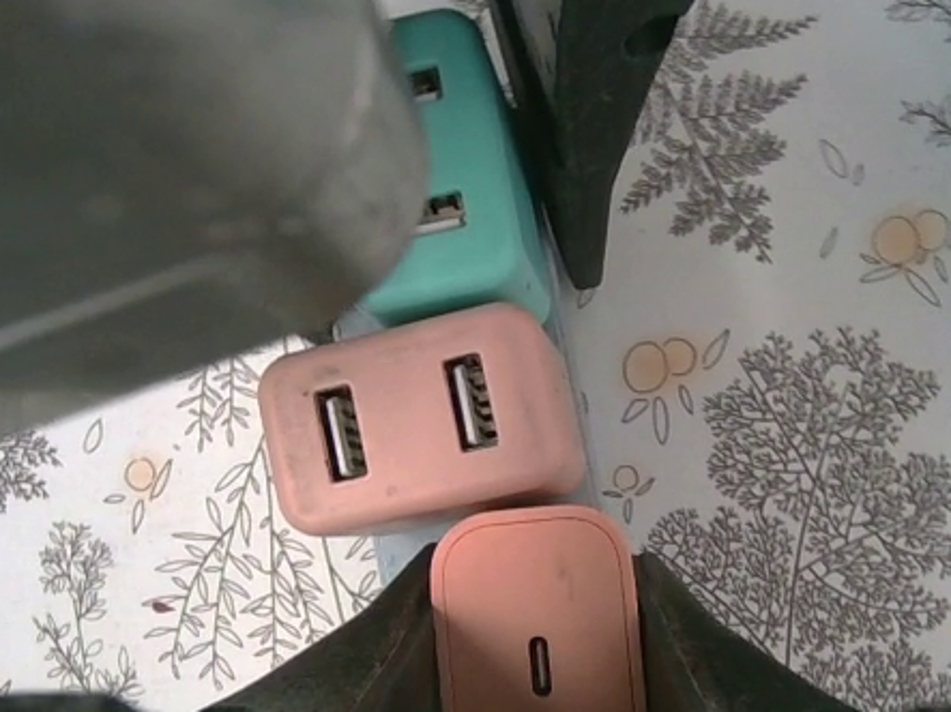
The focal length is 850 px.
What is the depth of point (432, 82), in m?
0.12
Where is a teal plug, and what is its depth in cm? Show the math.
Location: (473, 256)
Endpoints: (447, 11), (456, 309)
Apparent size = √((456 − 447)² + (309 − 11)²) = 298 px
Physical size ≈ 4.1 cm
Depth = focal length × physical size ÷ apparent size = 850 × 4.1 ÷ 298 = 11.7 cm
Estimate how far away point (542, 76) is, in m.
0.12
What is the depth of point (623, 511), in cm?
18.6
